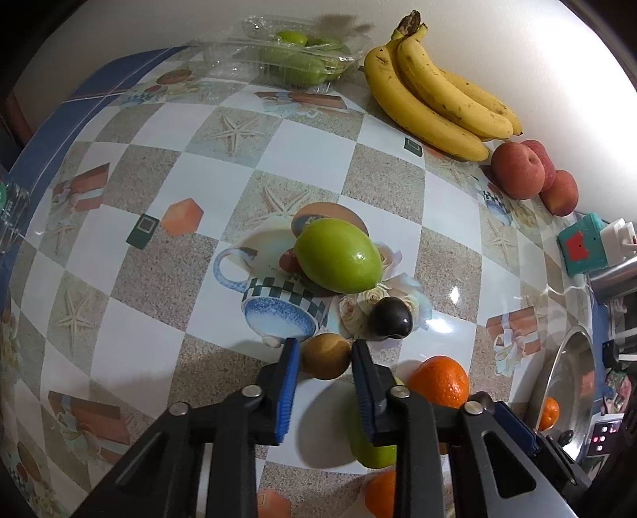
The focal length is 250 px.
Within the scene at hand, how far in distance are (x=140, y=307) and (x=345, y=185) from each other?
166mm

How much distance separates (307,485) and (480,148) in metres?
0.336

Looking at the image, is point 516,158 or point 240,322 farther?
point 516,158

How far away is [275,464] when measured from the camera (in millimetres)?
115

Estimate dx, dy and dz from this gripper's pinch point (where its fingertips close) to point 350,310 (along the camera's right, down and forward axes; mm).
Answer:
(18, -16, 19)

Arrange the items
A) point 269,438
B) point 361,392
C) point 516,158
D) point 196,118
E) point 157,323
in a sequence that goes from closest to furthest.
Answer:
point 269,438, point 361,392, point 157,323, point 196,118, point 516,158

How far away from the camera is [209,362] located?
0.409 feet

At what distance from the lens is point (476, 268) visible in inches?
6.97

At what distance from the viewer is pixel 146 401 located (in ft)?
0.354

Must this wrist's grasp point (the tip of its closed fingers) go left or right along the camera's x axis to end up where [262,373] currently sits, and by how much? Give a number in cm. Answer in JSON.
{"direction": "left", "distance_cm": 2.5}

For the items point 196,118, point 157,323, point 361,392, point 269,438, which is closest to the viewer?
point 269,438

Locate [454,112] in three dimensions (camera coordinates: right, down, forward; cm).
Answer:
(12.9, -16.5, 17.3)

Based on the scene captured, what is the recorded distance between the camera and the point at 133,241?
0.430ft

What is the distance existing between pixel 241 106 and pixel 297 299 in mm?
186

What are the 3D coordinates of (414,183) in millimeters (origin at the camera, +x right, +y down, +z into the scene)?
(77, -82, 185)

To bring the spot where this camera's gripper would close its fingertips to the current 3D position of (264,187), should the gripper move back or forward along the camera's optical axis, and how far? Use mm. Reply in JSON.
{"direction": "forward", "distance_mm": 29}

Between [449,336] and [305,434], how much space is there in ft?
0.391

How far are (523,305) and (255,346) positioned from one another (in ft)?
0.802

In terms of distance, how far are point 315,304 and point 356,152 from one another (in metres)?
0.130

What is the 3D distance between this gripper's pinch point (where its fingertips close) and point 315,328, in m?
0.015

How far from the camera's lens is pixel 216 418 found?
0.221ft

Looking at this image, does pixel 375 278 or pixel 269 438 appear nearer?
pixel 269 438

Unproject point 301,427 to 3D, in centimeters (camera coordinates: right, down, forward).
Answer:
(-1.2, 8.6, 12.5)

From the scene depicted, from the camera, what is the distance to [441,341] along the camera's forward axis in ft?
0.512

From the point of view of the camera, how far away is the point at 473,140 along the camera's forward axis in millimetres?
190

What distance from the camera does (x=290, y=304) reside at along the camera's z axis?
0.144 metres
